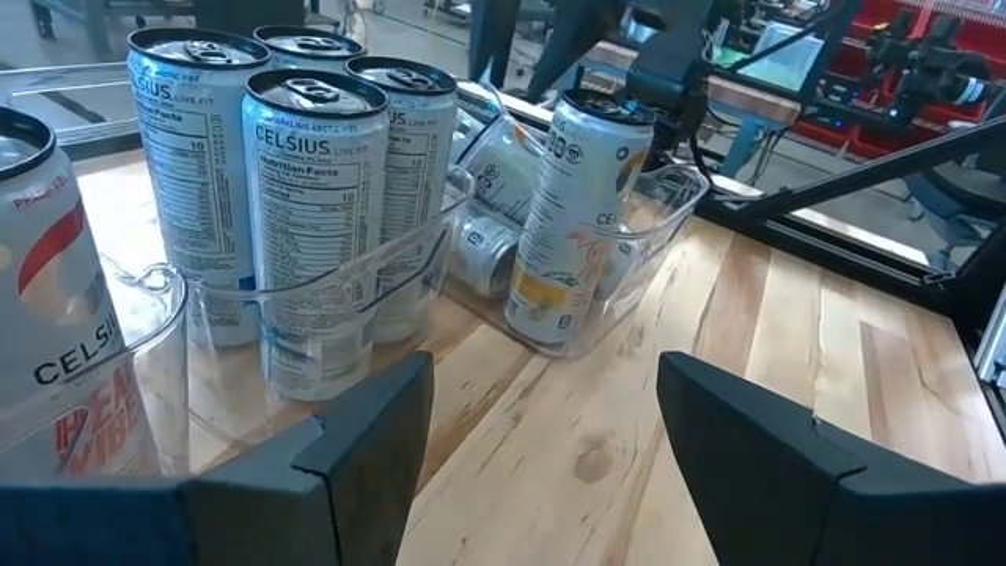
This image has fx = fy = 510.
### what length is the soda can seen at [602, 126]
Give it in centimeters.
About 15.8 centimeters

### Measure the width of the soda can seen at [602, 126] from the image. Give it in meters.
About 0.051 meters

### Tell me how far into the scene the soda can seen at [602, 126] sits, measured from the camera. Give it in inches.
About 9.8 inches

